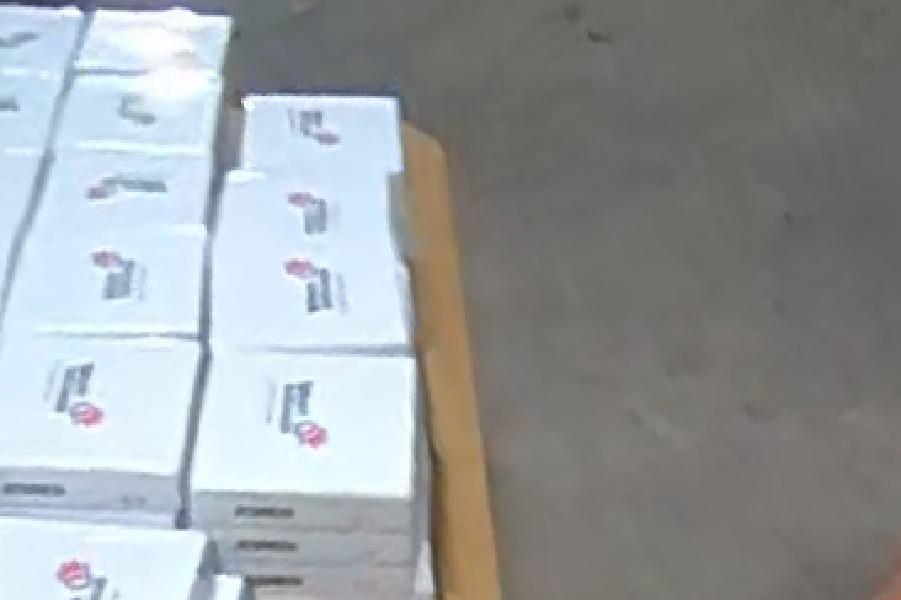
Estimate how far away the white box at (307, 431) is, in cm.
65.5
